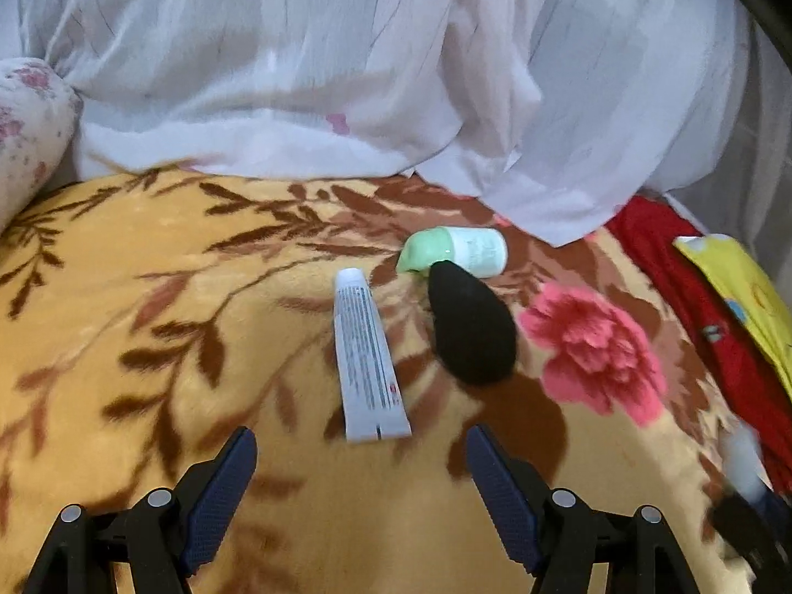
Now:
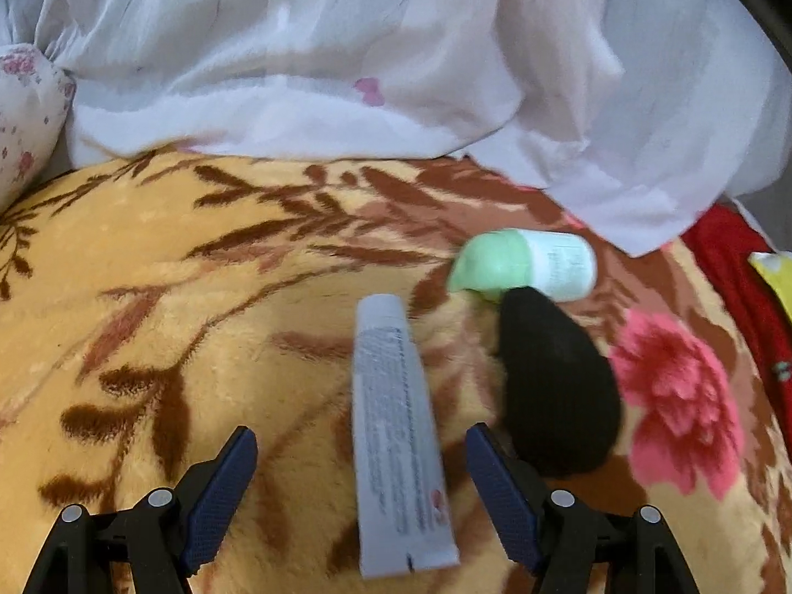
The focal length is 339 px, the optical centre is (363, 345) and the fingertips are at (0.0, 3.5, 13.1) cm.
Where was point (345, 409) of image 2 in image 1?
[330, 339]
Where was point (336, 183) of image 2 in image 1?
[313, 198]
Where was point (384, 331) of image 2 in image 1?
[353, 289]
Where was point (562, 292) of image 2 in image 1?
[479, 269]
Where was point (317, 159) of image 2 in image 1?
[297, 179]
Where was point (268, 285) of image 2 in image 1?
[271, 269]
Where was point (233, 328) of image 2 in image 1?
[251, 295]
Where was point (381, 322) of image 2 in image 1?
[351, 283]
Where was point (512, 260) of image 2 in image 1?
[439, 246]
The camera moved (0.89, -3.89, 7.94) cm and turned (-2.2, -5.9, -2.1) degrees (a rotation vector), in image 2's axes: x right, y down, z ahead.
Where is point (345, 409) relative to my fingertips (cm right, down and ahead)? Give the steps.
Same point in image 1: (330, 339)
Lens distortion: small
Without the rotation = (330, 339) rotated by (2.2, 5.9, 2.1) degrees = (365, 325)
Shift in y = 325 - 409 = -84 px
Pixels from centre = 325 - 345 = -20 px
Depth = (focal length * move down - pixels from centre * move ahead) / shift = (339 * (-3.89) - (-20) * 7.94) / (-84) = (-1318.71 - (-158.8)) / (-84) = -1159.91 / (-84) = 13.8 cm
Right of the camera = (x - centre x) * depth / focal length = (345 - 363) * 13.8 / 339 = -0.7 cm
Down from the camera = (y - centre y) * depth / focal length = (409 - 345) * 13.8 / 339 = 2.6 cm
From the fingertips = (right, down, depth) - fingertips = (-0.7, 2.6, 13.8) - (0.0, 3.5, 13.1) = (-0.7, -0.9, 0.7) cm
Between the fingers? maybe
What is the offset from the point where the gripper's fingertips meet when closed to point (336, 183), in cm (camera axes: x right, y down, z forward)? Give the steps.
Same point in image 1: (313, 198)
Lens distortion: too large to triangulate
Depth: about 25.0 cm
Right of the camera: about -2.2 cm
Down from the camera: about -13.0 cm
From the fingertips = (right, down, depth) - fingertips = (-2.2, -13.0, 25.0) - (0.0, 3.5, 13.1) = (-2.2, -16.5, 11.9) cm
Between the fingers? no
